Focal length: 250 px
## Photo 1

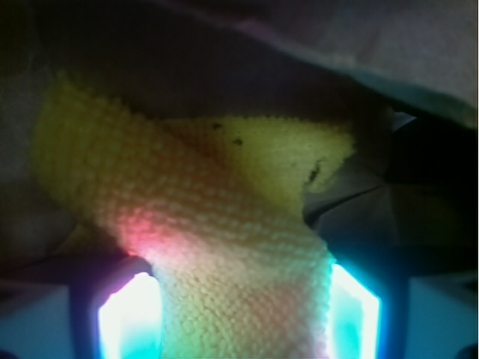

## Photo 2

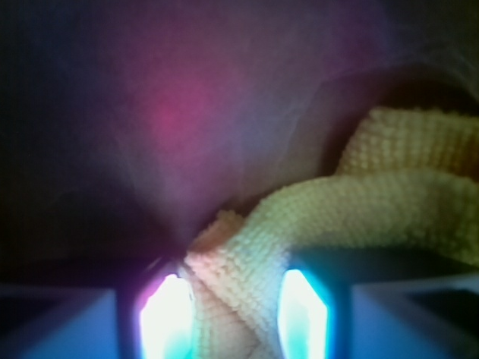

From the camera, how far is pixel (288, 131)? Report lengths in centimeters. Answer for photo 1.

About 8.0 centimeters from the camera.

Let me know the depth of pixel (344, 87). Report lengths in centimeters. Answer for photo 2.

It's about 7.8 centimeters away.

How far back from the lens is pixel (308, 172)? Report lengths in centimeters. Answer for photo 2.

It's roughly 8.3 centimeters from the lens.

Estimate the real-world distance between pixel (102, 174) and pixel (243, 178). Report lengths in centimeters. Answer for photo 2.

Estimated: 4.6 centimeters.

